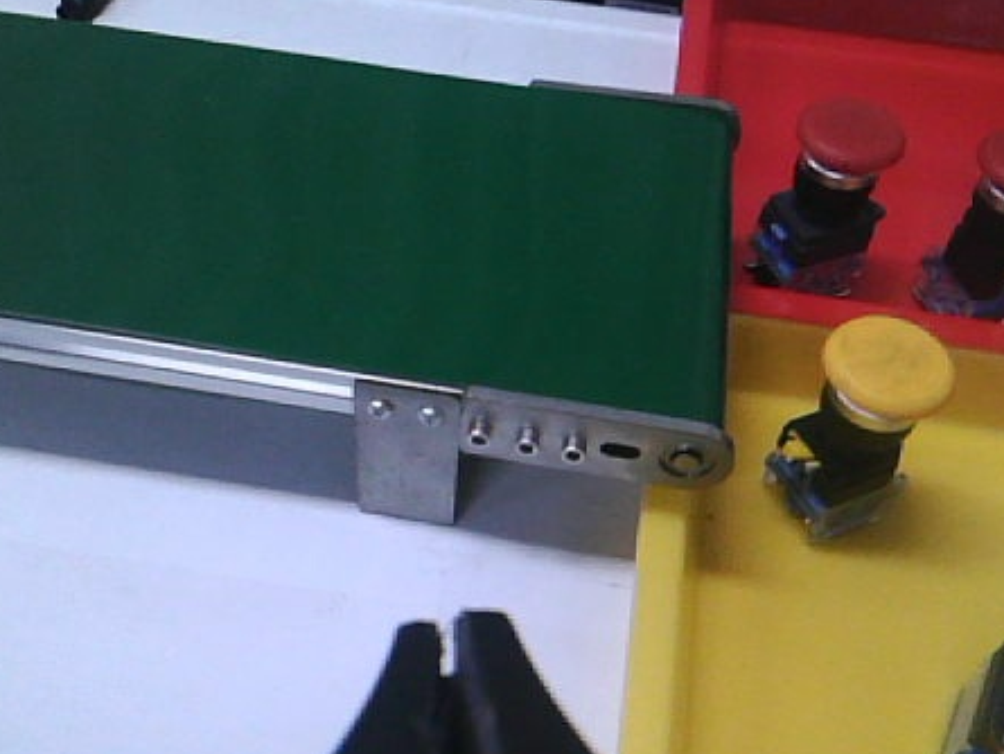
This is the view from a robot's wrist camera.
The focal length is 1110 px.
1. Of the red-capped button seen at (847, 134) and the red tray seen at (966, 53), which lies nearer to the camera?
The red-capped button
